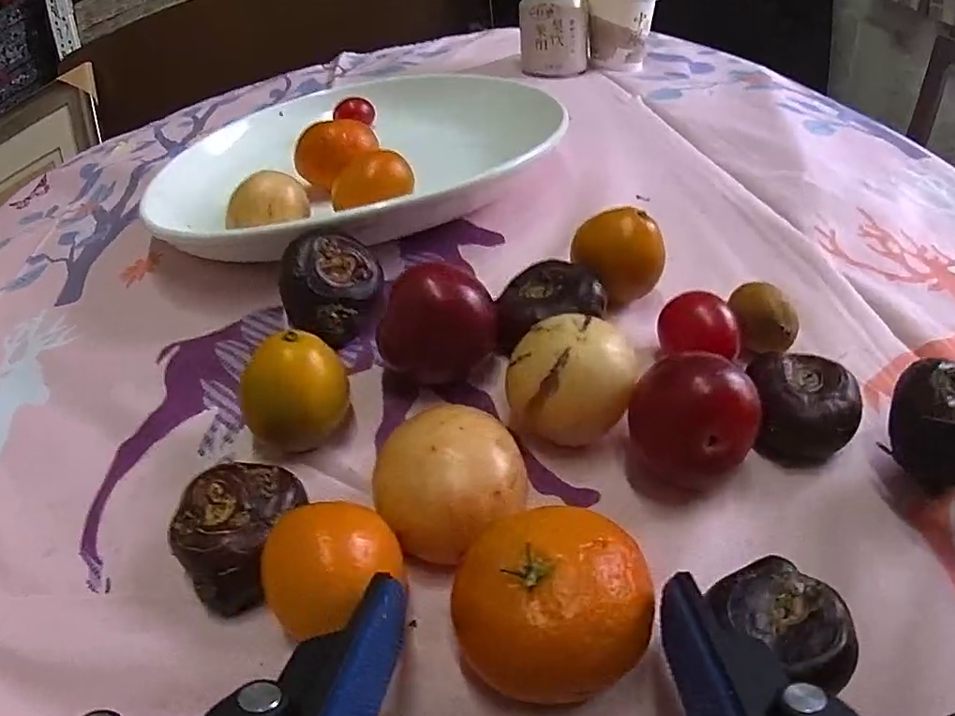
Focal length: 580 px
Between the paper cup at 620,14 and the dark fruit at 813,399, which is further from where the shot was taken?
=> paper cup
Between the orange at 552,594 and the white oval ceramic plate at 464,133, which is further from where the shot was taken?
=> white oval ceramic plate
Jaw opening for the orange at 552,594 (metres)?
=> 0.042
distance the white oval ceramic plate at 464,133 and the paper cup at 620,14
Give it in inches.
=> 9.7
